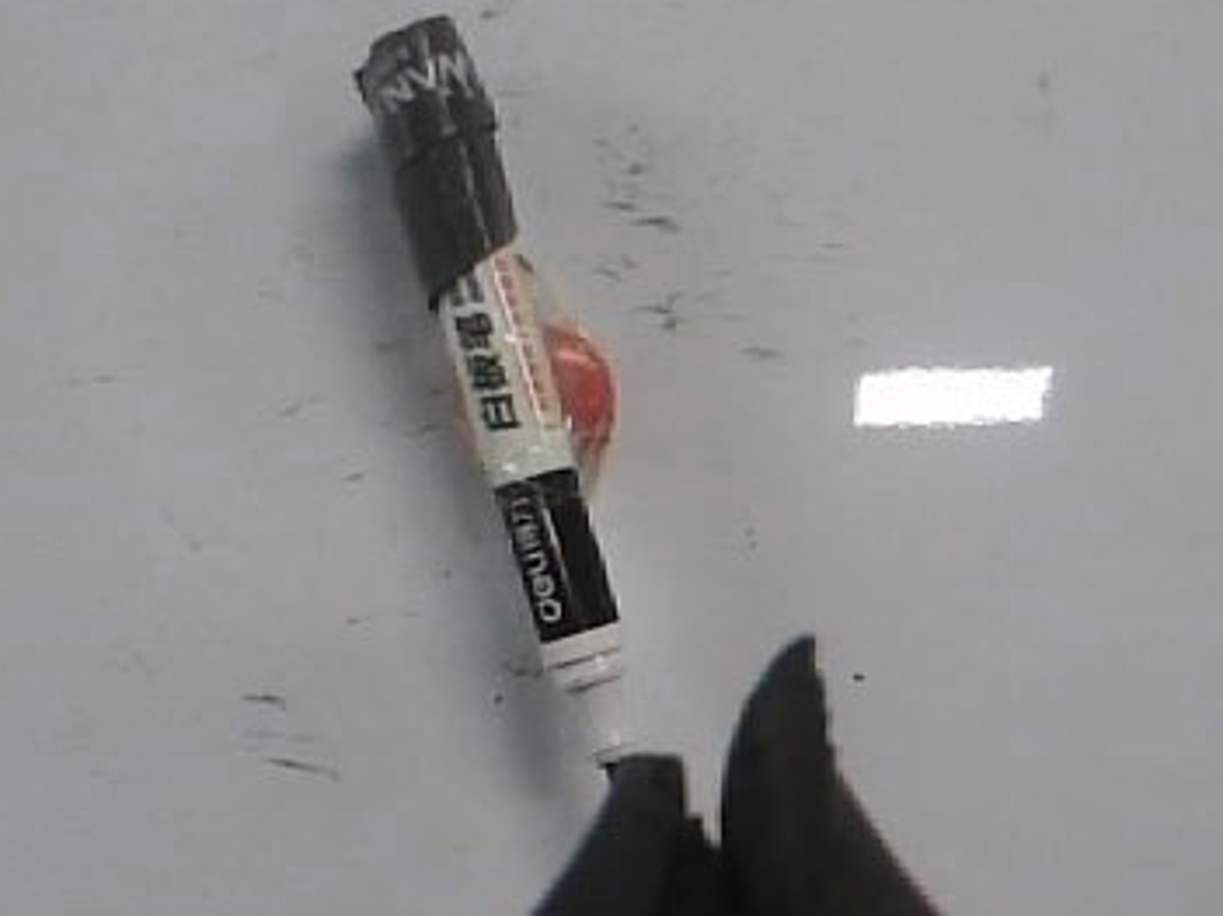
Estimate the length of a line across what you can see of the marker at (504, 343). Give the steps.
Real span ~ 12.5 cm
Opposite edges: (404, 30), (623, 716)
Span in the image = sqrt((623 - 404)**2 + (716 - 30)**2) = 720 px
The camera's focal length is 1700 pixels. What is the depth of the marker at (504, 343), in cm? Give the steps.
Depth = focal length * real span / span in the image = 1700 * 12.5 / 720 = 29.5 cm
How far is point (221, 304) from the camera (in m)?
0.319
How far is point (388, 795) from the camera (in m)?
0.314
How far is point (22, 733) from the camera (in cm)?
31.5
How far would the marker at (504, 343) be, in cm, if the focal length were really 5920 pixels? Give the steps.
Depth = focal length * real span / span in the image = 5920 * 12.5 / 720 = 102.8 cm
